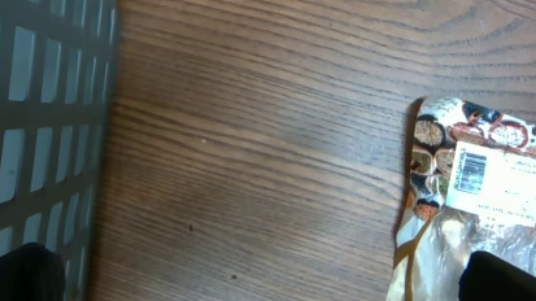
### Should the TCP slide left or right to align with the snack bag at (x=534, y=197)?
Right, as far as I can tell.

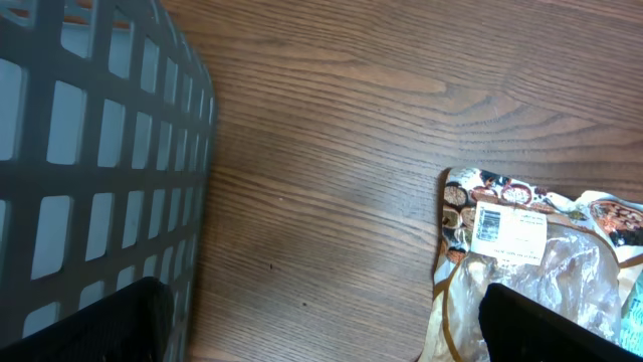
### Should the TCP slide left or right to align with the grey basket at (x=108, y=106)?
Left, as far as I can tell.

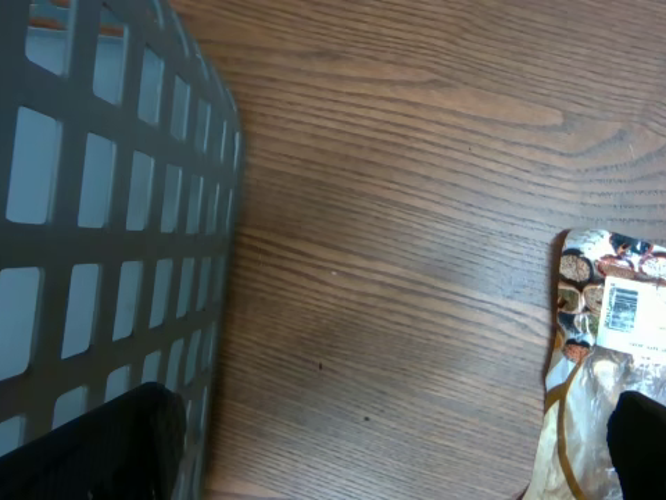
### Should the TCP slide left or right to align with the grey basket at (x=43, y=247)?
Left, as far as I can tell.

